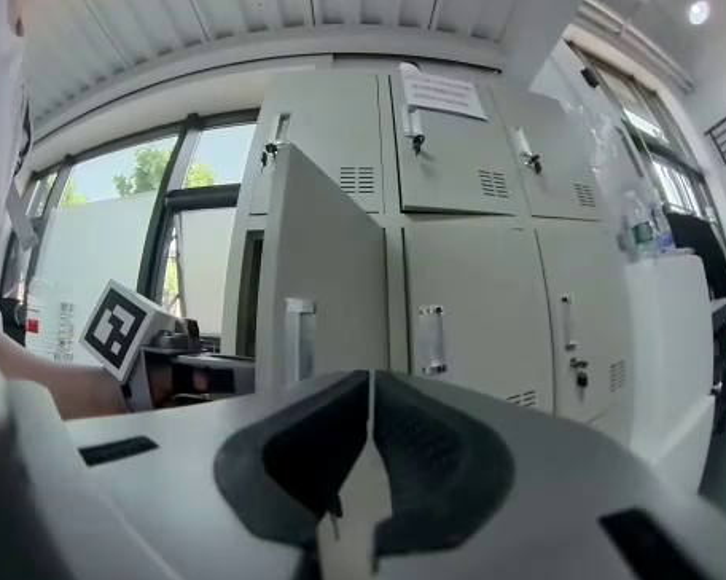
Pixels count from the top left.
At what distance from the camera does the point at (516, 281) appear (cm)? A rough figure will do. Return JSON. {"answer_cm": 40}
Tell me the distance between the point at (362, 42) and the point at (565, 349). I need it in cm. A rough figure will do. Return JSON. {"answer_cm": 167}
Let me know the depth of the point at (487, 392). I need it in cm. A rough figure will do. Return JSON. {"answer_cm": 37}
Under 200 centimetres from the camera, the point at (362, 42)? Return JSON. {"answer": true}
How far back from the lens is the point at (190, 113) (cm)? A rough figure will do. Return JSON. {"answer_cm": 122}
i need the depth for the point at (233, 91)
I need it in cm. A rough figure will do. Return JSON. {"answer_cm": 112}
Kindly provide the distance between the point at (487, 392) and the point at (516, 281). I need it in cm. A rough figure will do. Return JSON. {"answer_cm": 21}
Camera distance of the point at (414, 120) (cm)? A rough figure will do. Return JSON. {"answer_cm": 43}
